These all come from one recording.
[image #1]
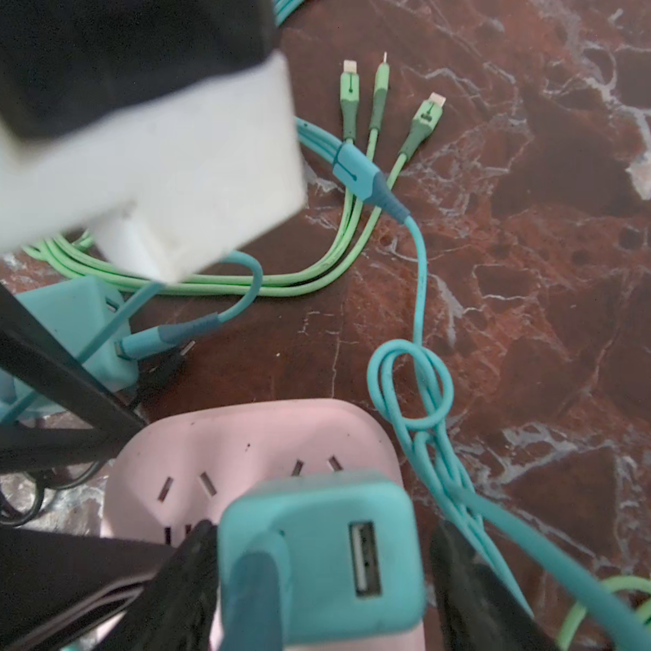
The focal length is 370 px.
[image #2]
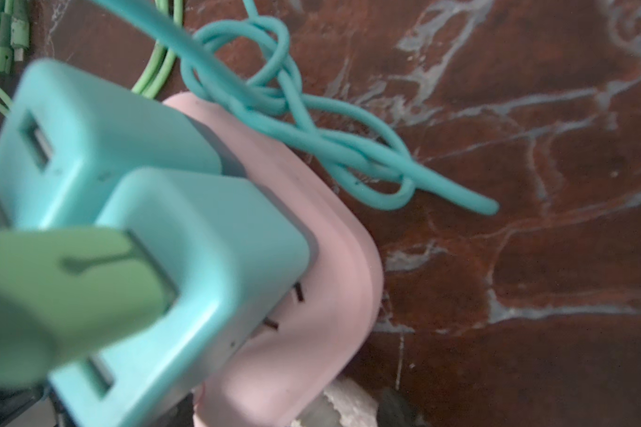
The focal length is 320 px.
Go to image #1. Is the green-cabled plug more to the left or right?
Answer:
Right
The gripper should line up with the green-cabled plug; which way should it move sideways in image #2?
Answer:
Left
